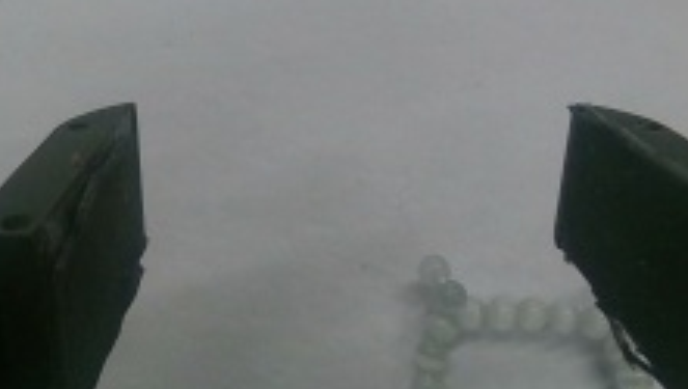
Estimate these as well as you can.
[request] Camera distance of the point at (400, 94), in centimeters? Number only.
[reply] 15.7
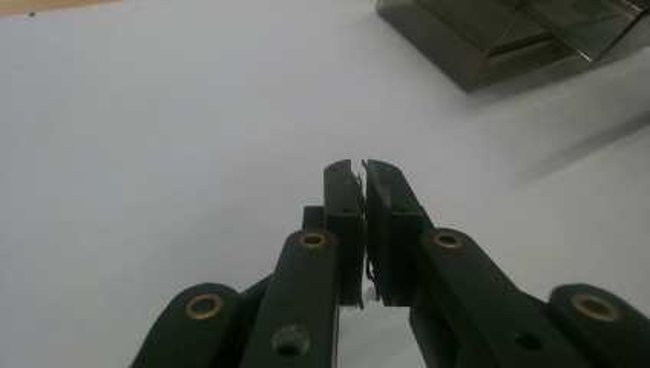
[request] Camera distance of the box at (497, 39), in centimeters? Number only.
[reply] 23.0
